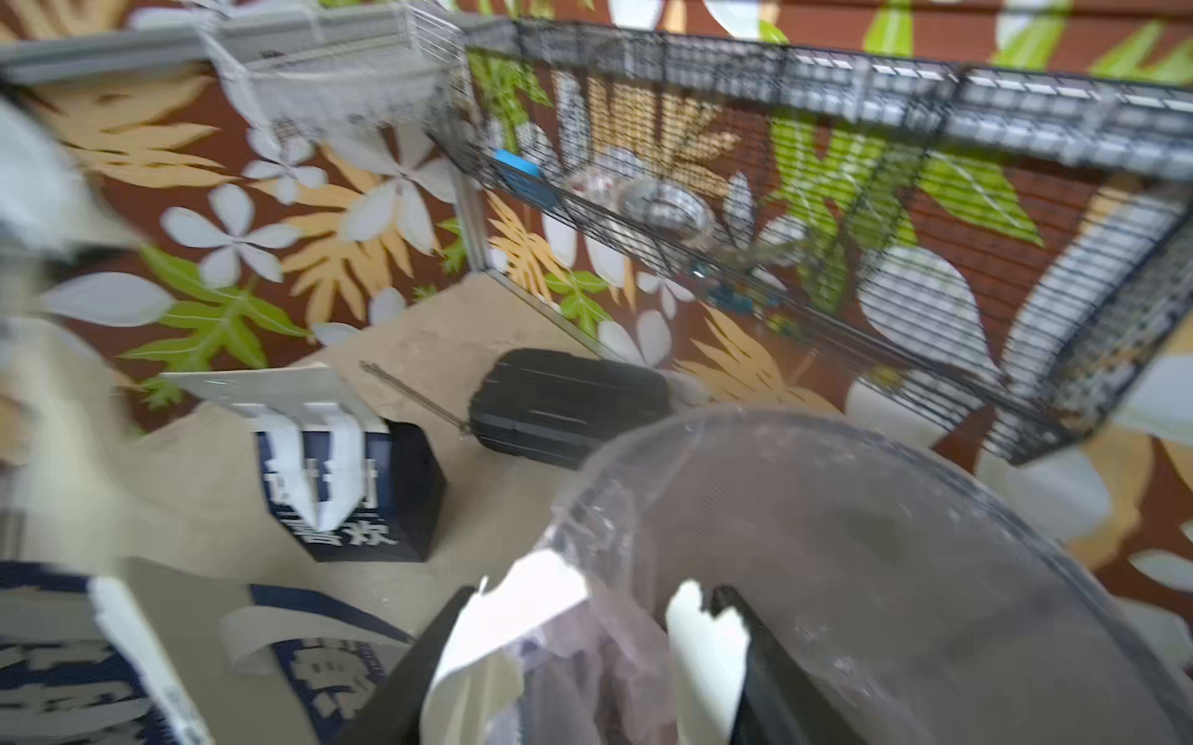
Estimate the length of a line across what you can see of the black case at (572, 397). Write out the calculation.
Physical size ≈ 13.8 cm
Edges: (560, 465), (580, 358)
Size in the image = √((580 − 560)² + (465 − 358)²) = 109 px
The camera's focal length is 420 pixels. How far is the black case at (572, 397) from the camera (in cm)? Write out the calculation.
Distance = focal length × physical size / size in the image = 420 × 13.8 / 109 = 53.2 cm
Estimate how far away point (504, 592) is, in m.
0.085
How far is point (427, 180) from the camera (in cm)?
77.8
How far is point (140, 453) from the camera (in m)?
0.582
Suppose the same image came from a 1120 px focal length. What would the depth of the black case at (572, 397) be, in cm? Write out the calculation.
Distance = focal length × physical size / size in the image = 1120 × 13.8 / 109 = 141.8 cm
